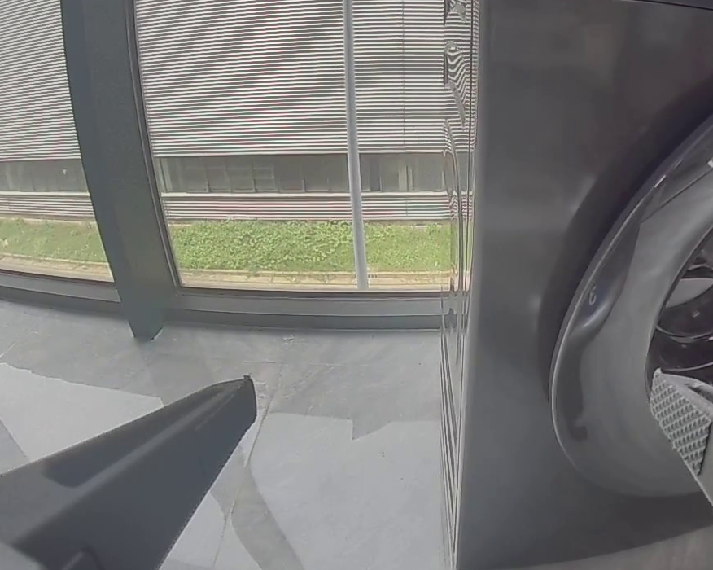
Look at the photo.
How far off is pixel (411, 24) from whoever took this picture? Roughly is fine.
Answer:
~0.73 meters
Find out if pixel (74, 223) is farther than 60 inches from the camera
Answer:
no
